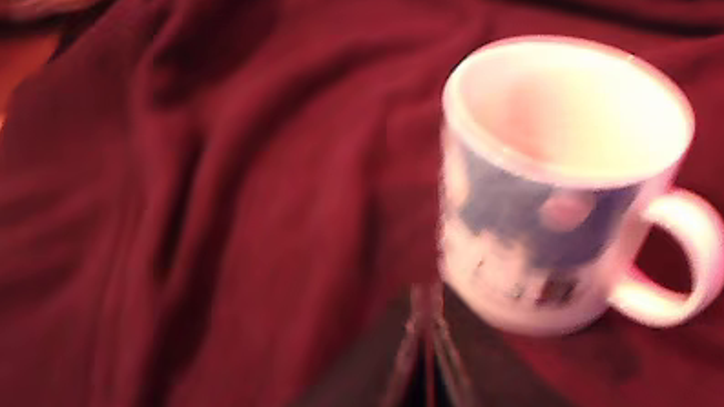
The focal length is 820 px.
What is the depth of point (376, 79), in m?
0.419
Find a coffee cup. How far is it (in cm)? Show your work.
Pixel: (566, 132)
Opposite edges: (585, 41), (585, 325)
Size in pixels = 325 - 41 = 284 px
True size ~ 10.6 cm
Depth = focal length * true size / size in pixels = 820 * 10.6 / 284 = 30.6 cm
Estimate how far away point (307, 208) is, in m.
0.339
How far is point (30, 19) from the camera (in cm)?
43.1
